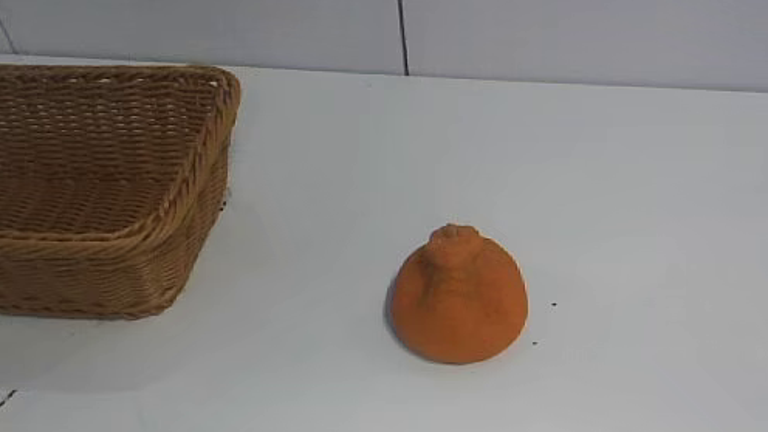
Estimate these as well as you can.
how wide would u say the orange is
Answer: 0.083 m
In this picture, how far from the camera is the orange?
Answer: 0.448 m
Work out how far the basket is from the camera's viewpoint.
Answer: 0.432 m
